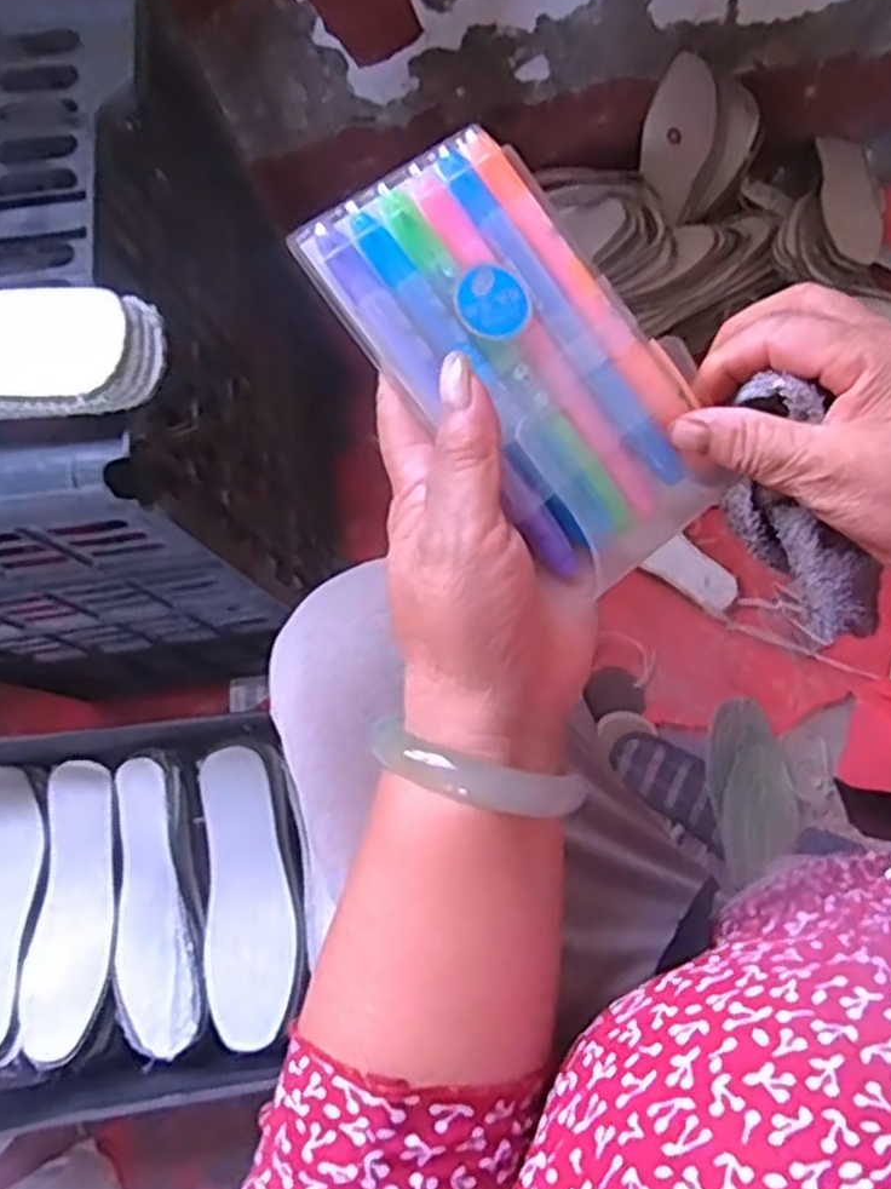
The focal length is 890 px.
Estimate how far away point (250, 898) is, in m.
0.686
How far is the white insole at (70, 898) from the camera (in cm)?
71.9
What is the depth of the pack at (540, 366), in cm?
30.5
